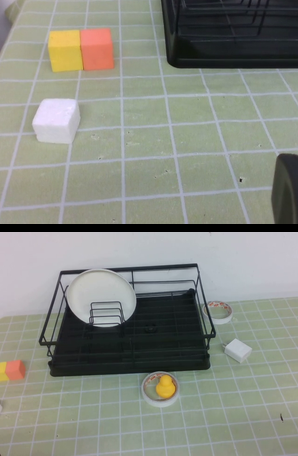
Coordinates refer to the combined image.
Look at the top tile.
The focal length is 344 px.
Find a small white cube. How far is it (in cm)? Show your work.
Pixel: (55, 120)
Edge pixels: (33, 119), (79, 122)
Size in the image = sqrt((79 - 33)^2 + (122 - 119)^2) = 46 px
True size ≈ 4.3 cm
Depth = focal length * true size / size in the image = 344 * 4.3 / 46 = 32.2 cm
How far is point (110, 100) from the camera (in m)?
0.381
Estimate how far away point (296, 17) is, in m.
0.492
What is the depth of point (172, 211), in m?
0.281
